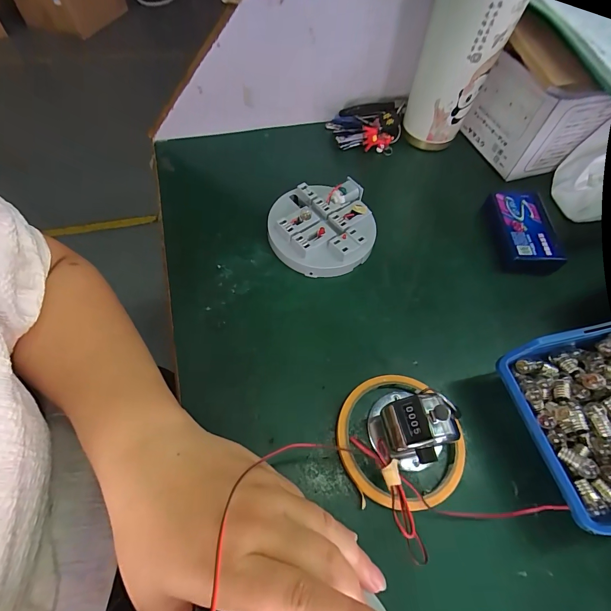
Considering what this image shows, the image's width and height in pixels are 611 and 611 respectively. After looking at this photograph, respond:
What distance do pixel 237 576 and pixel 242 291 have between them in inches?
7.94

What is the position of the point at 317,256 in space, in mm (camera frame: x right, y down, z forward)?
(11, -44, 308)

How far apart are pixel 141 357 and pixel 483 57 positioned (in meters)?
0.410

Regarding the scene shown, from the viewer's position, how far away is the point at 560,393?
217 millimetres

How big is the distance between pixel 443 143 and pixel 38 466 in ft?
1.601

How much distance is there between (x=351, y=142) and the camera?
1.339 ft

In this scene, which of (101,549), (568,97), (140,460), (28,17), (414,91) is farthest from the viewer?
(28,17)

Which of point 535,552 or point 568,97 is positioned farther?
point 568,97

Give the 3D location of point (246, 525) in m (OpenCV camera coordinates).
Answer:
(-0.029, 0.110, 0.170)

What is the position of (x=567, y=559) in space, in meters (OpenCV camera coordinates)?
(0.167, 0.162, 0.217)

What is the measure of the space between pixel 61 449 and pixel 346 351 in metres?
0.257

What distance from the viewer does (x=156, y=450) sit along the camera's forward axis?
0.192m

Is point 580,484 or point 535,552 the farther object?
point 535,552

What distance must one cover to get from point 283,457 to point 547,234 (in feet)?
1.033

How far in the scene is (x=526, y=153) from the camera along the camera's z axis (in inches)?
14.62

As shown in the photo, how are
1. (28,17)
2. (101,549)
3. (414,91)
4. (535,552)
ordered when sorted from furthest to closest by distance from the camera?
(28,17) → (414,91) → (101,549) → (535,552)

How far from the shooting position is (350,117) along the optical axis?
0.410m

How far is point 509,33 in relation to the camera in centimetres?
31.5

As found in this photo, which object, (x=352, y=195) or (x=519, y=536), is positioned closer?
(x=519, y=536)

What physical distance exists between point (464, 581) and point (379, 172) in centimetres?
40.2

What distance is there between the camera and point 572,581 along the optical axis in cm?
21.2

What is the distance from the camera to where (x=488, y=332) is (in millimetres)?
302

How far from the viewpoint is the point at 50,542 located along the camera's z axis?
0.253 metres
